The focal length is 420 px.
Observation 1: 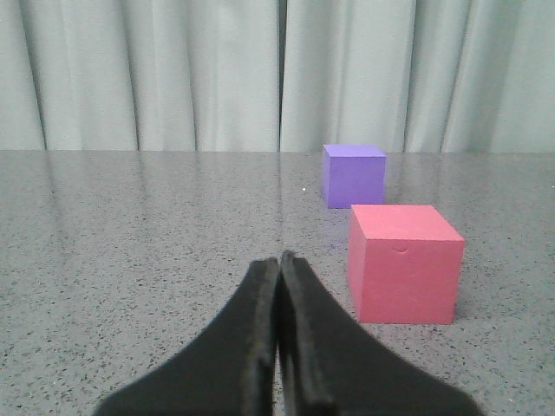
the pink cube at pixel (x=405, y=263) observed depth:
26.0 cm
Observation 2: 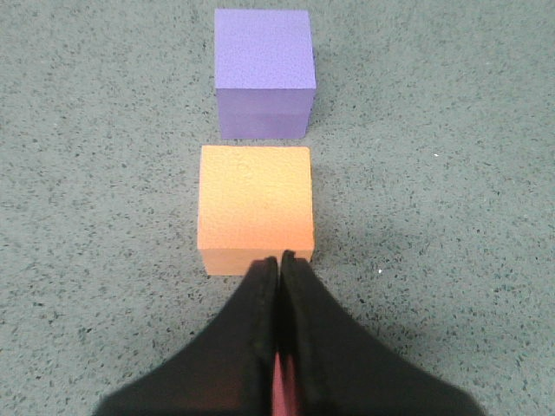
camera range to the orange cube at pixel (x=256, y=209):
22.0 cm
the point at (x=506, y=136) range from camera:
32.2 cm
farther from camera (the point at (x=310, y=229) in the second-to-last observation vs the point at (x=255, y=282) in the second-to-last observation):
The point at (x=310, y=229) in the second-to-last observation
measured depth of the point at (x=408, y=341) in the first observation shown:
25.9 cm
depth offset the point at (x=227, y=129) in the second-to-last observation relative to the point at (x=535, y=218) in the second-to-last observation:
27.3 cm
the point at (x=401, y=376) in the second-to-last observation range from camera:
6.5 cm
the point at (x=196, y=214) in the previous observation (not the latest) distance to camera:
45.1 cm
